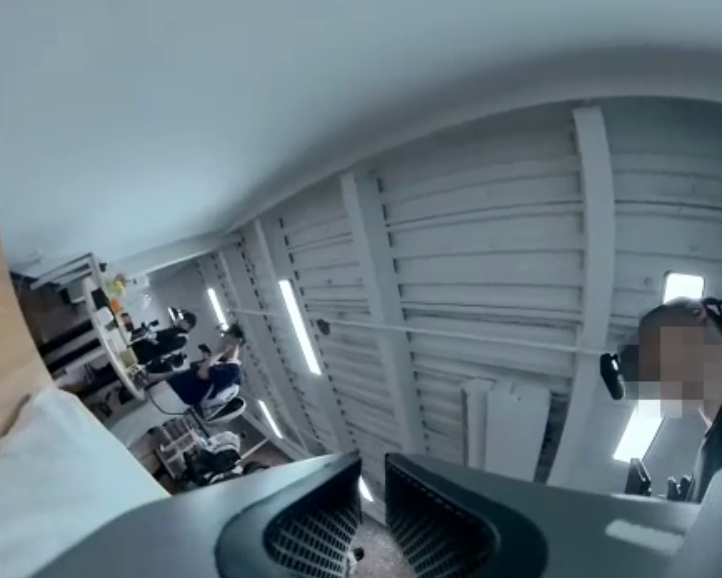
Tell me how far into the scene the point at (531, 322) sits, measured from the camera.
1.73 m
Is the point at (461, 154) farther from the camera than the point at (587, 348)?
yes
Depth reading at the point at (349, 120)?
1.43 m
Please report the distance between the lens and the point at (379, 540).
3.26 m
